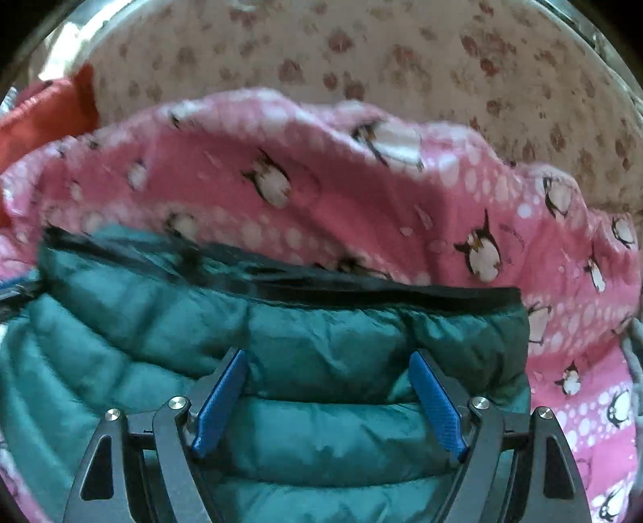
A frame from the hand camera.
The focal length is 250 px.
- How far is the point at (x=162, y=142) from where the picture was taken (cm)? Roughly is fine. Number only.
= 20
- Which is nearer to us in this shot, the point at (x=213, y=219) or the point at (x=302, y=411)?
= point at (x=302, y=411)
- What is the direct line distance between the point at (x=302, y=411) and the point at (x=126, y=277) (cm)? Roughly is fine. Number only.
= 13
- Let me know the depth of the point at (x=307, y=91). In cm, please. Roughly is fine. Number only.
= 19
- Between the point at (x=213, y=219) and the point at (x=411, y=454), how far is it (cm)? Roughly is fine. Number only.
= 23
